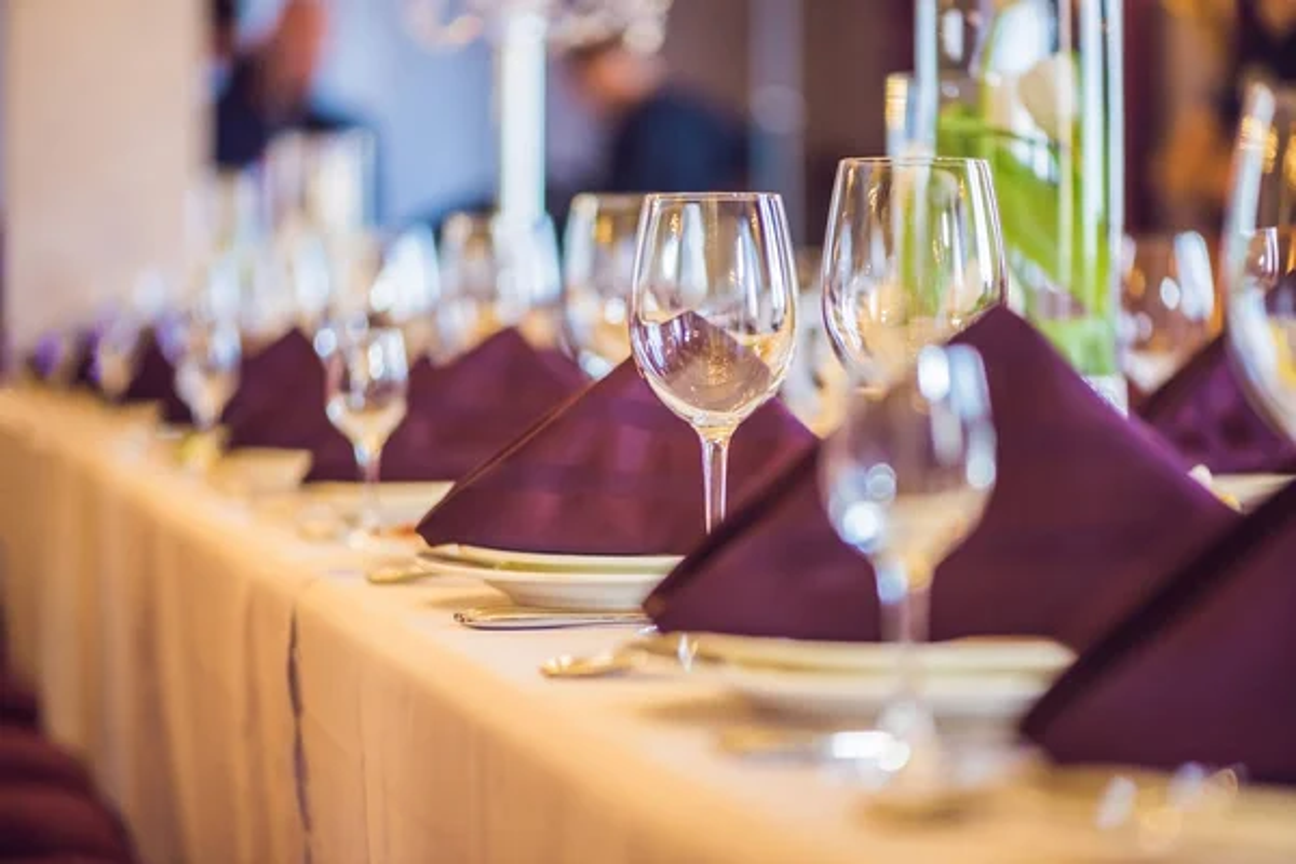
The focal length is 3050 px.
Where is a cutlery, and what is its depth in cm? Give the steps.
Position in the image: (543, 618)
Opposite edges: (454, 618), (646, 618)
Span in pixels = 646 - 454 = 192 px
True span ~ 10.2 cm
Distance = focal length * true span / span in pixels = 3050 * 10.2 / 192 = 162.0 cm
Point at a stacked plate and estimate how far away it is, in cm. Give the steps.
Position in the image: (873, 672)
Opposite edges: (644, 646), (1055, 677)
Span in pixels = sqrt((1055 - 644)**2 + (677 - 646)**2) = 412 px
True span ~ 17.7 cm
Distance = focal length * true span / span in pixels = 3050 * 17.7 / 412 = 131.0 cm
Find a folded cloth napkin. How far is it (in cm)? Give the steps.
Position in the image: (1018, 551)
Opposite edges: (646, 608), (1186, 474)
Span in pixels = sqrt((1186 - 646)**2 + (608 - 474)**2) = 556 px
True span ~ 25.2 cm
Distance = focal length * true span / span in pixels = 3050 * 25.2 / 556 = 138.2 cm
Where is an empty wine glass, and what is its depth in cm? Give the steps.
Position in the image: (912, 519)
Opposite edges: (903, 795), (921, 351)
Span in pixels = sqrt((921 - 903)**2 + (795 - 351)**2) = 444 px
True span ~ 17.7 cm
Distance = focal length * true span / span in pixels = 3050 * 17.7 / 444 = 121.6 cm
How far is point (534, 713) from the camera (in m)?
1.38
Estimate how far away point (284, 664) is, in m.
1.84
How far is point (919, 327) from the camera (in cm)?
163.9
